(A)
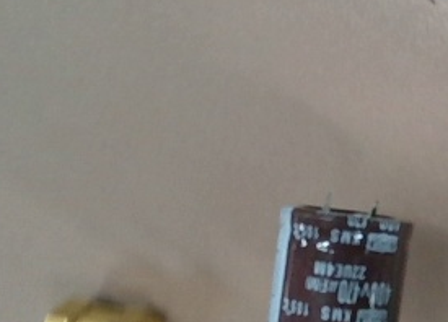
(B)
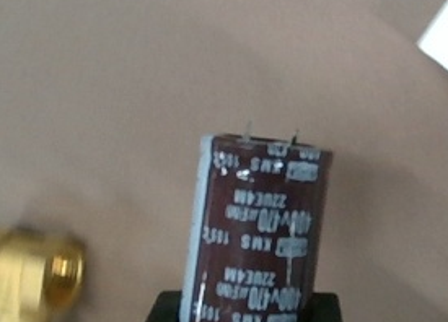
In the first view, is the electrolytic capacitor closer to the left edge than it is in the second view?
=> no
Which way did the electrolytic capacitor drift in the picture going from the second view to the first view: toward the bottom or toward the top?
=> toward the bottom
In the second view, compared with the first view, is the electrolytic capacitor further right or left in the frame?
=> left
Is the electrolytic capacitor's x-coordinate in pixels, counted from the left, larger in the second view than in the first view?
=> no
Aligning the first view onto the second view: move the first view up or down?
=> up
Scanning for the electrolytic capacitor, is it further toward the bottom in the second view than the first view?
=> no
